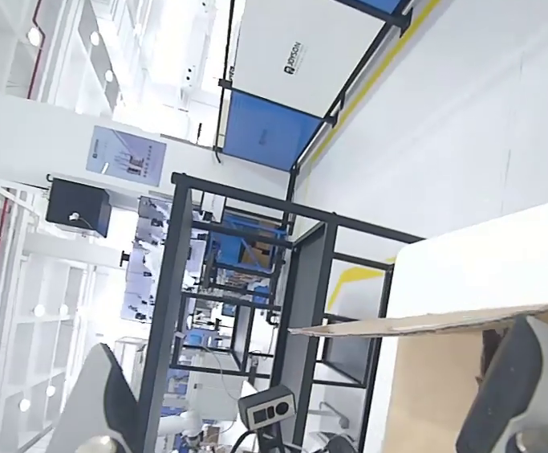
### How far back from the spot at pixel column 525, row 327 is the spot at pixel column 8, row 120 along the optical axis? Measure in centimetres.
356 cm

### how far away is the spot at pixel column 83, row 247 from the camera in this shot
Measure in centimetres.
489 cm

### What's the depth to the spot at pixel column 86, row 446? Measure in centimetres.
7 cm

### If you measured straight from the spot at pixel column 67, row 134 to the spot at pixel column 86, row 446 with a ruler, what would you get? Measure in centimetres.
414 cm

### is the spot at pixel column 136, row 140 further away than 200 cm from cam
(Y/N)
Y

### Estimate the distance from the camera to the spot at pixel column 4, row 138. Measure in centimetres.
361 cm

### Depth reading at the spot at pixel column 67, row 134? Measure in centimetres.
374 cm

